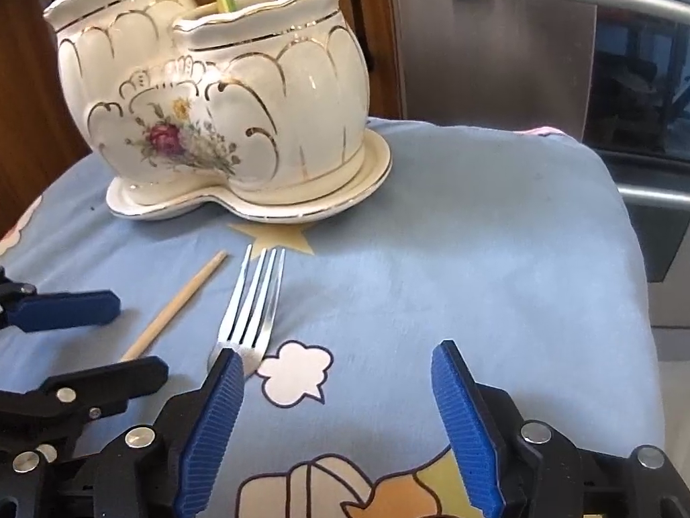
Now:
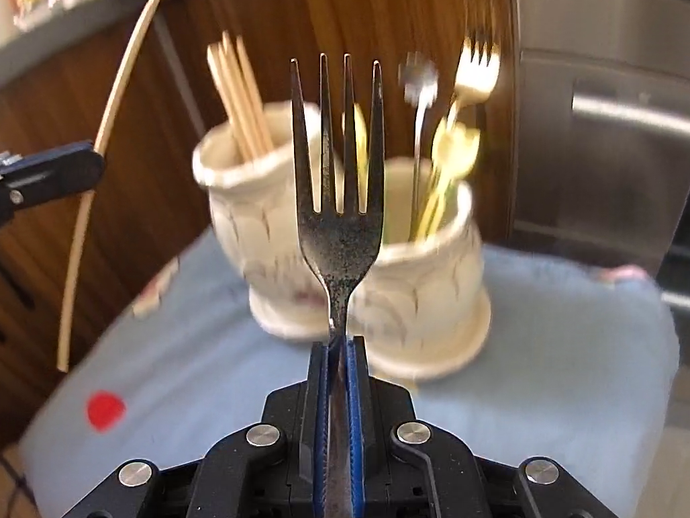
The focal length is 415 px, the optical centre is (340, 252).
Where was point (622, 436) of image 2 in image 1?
[598, 259]
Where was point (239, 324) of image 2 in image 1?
[97, 232]
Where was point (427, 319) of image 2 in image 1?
[301, 106]
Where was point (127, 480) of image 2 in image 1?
on the gripper
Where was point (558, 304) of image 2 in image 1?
[470, 148]
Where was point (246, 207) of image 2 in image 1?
[91, 28]
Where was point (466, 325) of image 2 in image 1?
[358, 152]
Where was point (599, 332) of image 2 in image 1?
[526, 167]
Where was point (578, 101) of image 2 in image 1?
out of view
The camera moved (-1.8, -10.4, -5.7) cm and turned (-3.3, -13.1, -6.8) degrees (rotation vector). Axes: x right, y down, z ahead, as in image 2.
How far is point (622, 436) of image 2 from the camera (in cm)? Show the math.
Same point in image 1: (598, 259)
Lens distortion: too large to triangulate
Depth ~ 19.7 cm
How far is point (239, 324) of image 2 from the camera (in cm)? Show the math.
Same point in image 1: (97, 232)
Lens distortion: too large to triangulate
Depth ~ 33.0 cm
